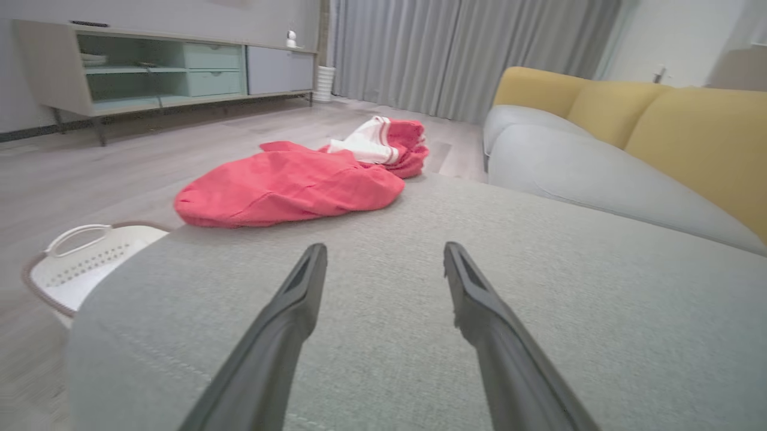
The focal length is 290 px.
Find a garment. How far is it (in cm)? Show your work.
Position in the image: (294, 183)
Edges: (175, 198), (383, 167)
Apparent span = √((383 - 175)² + (198 - 167)²) = 210 px
Actual span ≈ 24.0 cm
Distance = focal length × actual span / apparent span = 290 × 24.0 / 210 = 33.1 cm
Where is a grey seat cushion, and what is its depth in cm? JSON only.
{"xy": [558, 165], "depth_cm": 79.8}
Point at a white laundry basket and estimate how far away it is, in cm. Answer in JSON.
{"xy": [62, 274], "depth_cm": 53.3}
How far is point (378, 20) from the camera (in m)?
3.394
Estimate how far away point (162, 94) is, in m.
1.620
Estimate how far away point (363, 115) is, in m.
2.952
